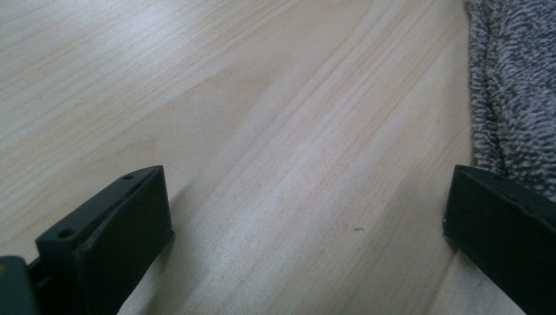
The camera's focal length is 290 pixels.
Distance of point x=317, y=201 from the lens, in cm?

Point x=317, y=201 is at a depth of 10.1 cm.

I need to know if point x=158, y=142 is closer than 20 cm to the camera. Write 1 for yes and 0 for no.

1

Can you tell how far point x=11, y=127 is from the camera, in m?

The distance from the camera to point x=11, y=127 is 0.114 m.

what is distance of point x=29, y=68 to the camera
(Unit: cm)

From the lens, point x=29, y=68 is about 12.8 cm away.

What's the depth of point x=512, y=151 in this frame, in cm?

From where the picture was taken, point x=512, y=151 is about 10.2 cm away.

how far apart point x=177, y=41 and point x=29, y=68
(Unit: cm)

The direct distance between point x=177, y=41 and point x=29, y=68 works out to 6.7 cm.

